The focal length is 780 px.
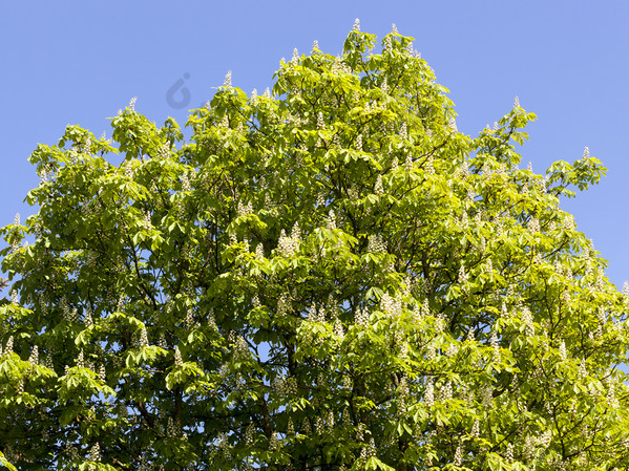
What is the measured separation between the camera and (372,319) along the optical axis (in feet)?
39.2

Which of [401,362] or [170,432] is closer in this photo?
[401,362]

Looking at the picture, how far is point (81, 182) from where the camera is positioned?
48.0 ft

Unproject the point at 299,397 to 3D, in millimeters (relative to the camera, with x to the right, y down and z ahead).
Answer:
(-256, 2815, 13499)

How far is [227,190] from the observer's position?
1581 centimetres

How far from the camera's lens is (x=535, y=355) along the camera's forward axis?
13.1 metres

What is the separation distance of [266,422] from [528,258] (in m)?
5.87

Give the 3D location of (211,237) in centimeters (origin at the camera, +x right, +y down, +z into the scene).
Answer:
(-215, 4, 1627)

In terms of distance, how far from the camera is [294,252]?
42.7 feet

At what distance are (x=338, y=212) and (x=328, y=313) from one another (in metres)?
2.28

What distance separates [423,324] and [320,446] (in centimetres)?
359

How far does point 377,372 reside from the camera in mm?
12510

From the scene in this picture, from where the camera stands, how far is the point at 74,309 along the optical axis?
1451 centimetres

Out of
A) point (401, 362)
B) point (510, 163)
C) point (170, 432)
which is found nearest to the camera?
point (401, 362)

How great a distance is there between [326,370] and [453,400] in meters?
2.71

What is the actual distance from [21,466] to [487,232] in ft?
32.5

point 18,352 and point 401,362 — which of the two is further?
point 18,352

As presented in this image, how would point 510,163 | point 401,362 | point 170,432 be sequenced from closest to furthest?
1. point 401,362
2. point 170,432
3. point 510,163

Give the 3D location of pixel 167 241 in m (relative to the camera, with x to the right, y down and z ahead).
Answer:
(-2.76, 0.12, 14.61)

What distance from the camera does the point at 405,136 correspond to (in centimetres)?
1499

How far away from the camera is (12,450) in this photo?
14320mm

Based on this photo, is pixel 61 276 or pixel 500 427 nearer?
pixel 500 427

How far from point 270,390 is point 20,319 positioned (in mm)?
5116
